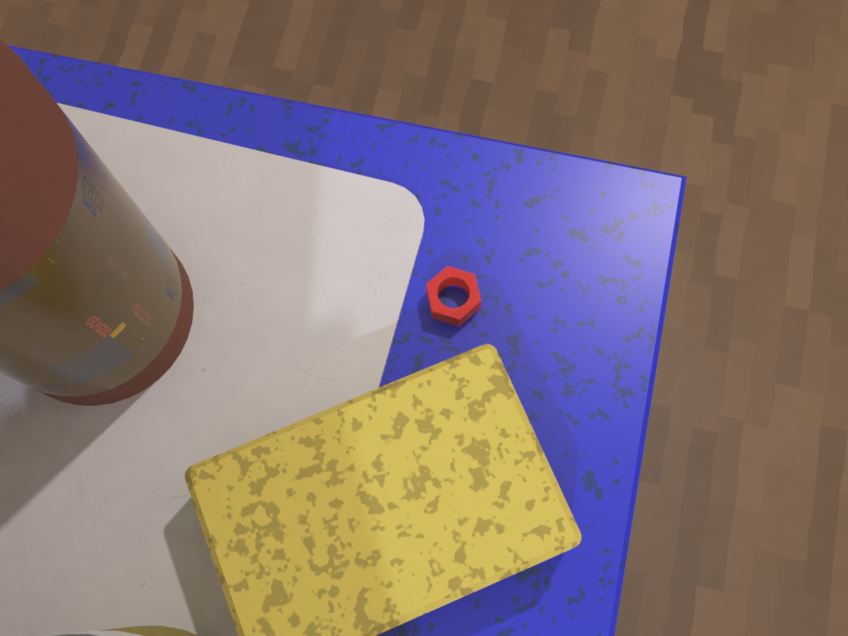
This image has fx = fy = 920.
(1) What's the distance from my viewpoint to the nut @ [461, 281]?
Solution: Approximately 0.30 m.
(2) Work out how far the point at [48, 273] is from the camera's viewpoint.
Solution: Approximately 0.21 m.
(3) what's the real distance the nut @ [461, 281] to the sponge @ [383, 505]
Solution: Approximately 0.08 m.
(4) Check which of the point at [470, 44] and the sponge @ [383, 505] is farther from the camera.
Solution: The point at [470, 44].
(5) The point at [326, 585] is how far from the camera?
Solution: Approximately 0.25 m.
(6) how far away is the point at [470, 44] from the point at [326, 585]
Solution: Approximately 1.01 m.
